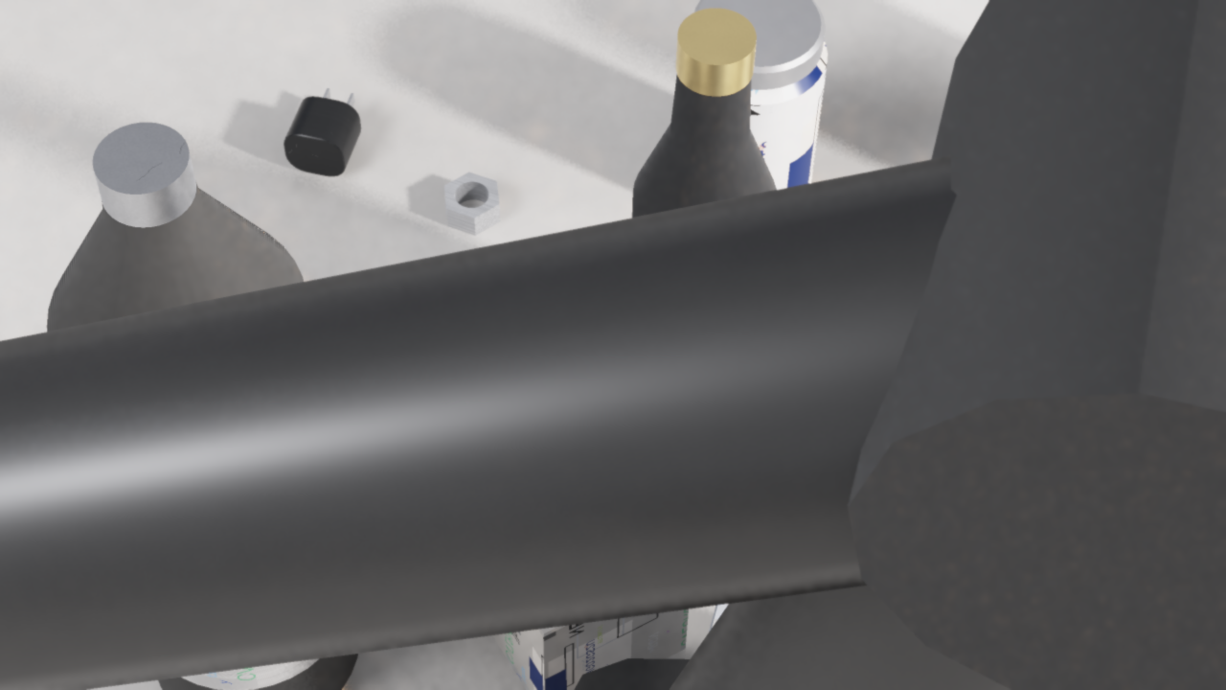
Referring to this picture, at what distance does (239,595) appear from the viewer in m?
0.461

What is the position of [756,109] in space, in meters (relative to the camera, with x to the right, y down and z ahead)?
(0.065, -0.107, 1.003)

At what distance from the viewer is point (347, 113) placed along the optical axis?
1.083 m

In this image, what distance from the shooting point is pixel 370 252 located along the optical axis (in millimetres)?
1065

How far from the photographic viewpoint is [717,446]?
421 millimetres

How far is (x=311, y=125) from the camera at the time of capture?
1075mm

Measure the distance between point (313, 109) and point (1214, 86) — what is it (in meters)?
0.733

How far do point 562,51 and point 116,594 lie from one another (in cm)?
71.4

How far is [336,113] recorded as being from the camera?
108.0cm

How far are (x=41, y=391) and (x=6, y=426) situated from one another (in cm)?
1.1

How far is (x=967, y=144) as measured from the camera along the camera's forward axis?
42.5 cm

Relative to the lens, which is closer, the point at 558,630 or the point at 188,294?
the point at 188,294

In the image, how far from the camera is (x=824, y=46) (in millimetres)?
1021

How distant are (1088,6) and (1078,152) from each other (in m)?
0.039

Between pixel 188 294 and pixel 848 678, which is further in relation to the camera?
pixel 188 294

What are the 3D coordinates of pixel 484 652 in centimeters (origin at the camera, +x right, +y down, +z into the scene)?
(-5.5, 13.0, 93.7)

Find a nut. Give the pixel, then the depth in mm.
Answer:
[468, 192], 1080 mm
